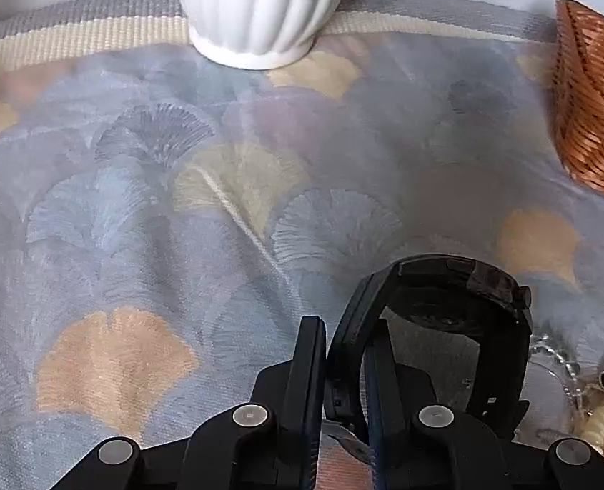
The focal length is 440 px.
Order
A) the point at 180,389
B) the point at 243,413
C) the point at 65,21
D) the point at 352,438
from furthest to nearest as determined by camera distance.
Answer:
1. the point at 65,21
2. the point at 180,389
3. the point at 352,438
4. the point at 243,413

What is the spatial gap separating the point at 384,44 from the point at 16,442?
28.5cm

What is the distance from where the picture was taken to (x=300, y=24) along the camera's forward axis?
20.2cm

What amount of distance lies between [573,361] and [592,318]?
2.9 cm

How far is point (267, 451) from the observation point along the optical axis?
0.079 m

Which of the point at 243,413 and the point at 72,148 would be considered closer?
the point at 243,413

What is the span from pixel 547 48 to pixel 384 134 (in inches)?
9.10

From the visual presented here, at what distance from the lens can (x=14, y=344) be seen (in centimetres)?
13.0

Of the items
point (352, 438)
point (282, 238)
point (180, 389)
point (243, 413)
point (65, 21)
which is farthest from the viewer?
point (65, 21)

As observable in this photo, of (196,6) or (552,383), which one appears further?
(196,6)

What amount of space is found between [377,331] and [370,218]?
8.0cm

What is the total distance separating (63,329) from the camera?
138 millimetres

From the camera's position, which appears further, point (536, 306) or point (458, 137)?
point (458, 137)

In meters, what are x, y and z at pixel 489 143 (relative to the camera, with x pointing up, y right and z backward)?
(0.057, 0.106, -0.229)

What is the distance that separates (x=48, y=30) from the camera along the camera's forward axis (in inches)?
8.32

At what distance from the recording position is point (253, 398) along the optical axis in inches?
3.66

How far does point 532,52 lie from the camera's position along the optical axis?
305 mm

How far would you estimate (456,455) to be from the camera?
0.225 ft

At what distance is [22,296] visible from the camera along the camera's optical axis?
0.140m

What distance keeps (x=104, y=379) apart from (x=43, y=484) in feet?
0.143

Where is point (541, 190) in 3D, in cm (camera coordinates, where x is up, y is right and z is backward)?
(2.9, 13.2, -21.7)

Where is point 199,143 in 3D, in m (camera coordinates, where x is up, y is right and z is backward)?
(0.045, -0.047, -0.193)

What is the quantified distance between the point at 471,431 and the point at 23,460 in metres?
0.133
